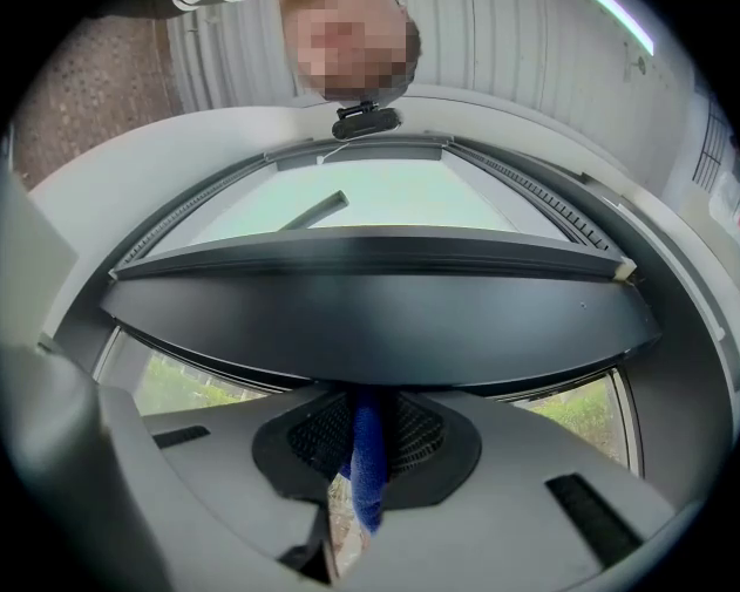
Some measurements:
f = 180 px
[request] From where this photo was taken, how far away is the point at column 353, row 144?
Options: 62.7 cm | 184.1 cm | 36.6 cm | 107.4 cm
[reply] 62.7 cm
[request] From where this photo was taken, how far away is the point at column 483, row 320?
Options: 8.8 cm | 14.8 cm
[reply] 8.8 cm
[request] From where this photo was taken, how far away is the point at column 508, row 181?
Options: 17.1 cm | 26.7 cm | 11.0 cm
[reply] 26.7 cm
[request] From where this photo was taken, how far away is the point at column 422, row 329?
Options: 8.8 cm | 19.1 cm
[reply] 8.8 cm
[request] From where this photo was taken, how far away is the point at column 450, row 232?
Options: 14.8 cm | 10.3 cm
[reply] 10.3 cm
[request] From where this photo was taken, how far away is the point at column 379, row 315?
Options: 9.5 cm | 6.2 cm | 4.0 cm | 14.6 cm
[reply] 9.5 cm
